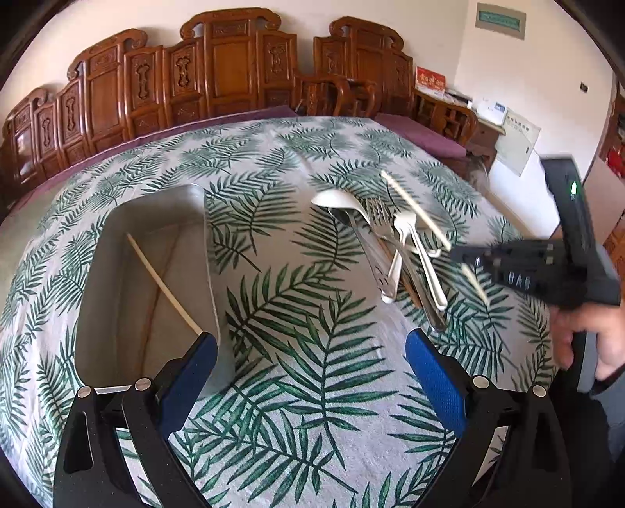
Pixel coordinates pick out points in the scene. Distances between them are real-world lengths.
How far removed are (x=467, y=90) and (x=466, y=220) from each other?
6.071 feet

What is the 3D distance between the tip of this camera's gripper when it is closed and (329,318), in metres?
0.075

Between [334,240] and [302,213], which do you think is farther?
[302,213]

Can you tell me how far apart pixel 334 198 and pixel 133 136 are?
1248 mm

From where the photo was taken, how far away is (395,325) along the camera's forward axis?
0.203m

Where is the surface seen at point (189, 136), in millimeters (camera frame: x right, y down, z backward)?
(-307, -325, -481)

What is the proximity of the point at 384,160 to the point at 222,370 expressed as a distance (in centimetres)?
46.2

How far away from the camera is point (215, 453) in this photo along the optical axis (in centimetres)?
12.0

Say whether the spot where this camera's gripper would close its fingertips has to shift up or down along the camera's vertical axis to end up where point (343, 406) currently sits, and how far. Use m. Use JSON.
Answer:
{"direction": "down", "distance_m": 0.069}

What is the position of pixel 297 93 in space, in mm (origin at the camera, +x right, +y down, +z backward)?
(-75, -890, -1011)

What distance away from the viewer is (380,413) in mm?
151

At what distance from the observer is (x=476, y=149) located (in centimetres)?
117.3

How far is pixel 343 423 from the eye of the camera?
0.145 m

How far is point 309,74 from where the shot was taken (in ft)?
3.329

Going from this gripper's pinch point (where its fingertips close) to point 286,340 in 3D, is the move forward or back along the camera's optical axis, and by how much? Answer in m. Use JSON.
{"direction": "forward", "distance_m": 0.056}

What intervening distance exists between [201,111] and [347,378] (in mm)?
1288

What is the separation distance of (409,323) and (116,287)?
0.961 ft

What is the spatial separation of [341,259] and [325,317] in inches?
2.81

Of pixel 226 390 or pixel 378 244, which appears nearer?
pixel 226 390

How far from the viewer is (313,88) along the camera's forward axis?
82.2 cm

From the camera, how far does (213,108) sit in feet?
3.103

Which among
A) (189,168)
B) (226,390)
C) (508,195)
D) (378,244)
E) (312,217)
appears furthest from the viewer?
(508,195)

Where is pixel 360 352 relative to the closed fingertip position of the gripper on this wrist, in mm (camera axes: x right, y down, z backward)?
(40, 35, -54)

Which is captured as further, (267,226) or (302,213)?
(302,213)

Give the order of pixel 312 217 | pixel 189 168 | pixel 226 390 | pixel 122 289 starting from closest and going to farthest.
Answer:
pixel 226 390, pixel 122 289, pixel 312 217, pixel 189 168

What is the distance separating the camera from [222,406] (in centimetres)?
14.5

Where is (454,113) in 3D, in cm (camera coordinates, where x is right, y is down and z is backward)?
(80.3, -86.4, -97.6)
